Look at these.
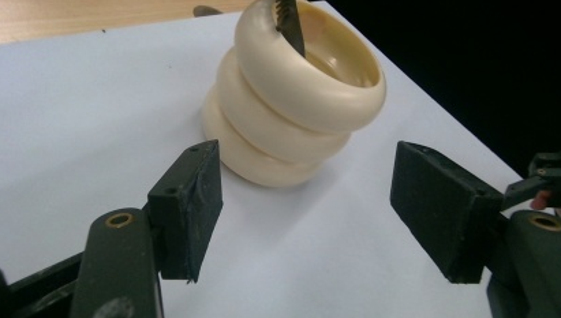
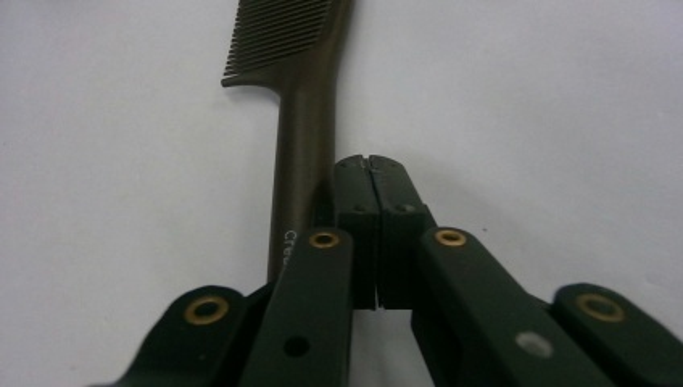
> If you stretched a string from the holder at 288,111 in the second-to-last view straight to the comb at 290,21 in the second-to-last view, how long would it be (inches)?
1.9
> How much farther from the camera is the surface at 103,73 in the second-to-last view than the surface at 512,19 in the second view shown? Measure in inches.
3.6
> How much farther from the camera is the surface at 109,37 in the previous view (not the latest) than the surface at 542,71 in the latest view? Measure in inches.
4.8
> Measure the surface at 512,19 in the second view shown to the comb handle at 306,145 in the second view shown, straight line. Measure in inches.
3.3
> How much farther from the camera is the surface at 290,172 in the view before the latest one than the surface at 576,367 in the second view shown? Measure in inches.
6.4
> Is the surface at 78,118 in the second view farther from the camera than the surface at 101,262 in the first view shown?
Yes.
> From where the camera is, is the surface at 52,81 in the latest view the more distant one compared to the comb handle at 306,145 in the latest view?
Yes.
